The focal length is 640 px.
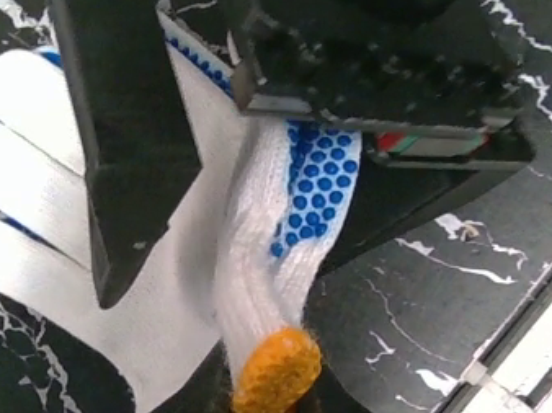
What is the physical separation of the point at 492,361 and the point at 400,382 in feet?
0.106

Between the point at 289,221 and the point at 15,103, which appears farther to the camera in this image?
the point at 15,103

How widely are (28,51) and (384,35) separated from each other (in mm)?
160

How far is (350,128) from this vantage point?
12.9 cm

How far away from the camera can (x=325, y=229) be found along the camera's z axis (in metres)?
0.137

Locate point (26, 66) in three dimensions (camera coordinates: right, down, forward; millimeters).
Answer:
(-92, -51, 241)

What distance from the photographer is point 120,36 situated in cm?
13.0

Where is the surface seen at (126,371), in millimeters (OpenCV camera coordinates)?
(-54, 60, 227)

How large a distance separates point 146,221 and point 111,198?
0.60 inches

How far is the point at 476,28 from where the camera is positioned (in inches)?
6.14

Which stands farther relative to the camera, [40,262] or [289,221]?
[40,262]

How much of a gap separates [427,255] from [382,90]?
104mm

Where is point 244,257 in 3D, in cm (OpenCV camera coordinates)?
(-0.6, 1.0, 12.7)

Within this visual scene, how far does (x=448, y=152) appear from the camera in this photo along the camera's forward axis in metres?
0.158

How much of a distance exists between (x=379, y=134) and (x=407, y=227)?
0.194ft

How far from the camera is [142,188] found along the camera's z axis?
128 millimetres

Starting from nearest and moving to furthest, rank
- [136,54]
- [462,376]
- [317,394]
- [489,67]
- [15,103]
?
[317,394] → [136,54] → [489,67] → [462,376] → [15,103]

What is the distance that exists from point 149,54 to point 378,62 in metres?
0.046

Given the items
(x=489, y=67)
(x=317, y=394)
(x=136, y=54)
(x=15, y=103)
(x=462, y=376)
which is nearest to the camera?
(x=317, y=394)

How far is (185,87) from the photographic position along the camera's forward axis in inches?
8.56

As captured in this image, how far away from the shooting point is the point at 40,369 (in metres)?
0.241

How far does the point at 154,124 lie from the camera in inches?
4.88

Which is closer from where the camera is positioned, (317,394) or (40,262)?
(317,394)
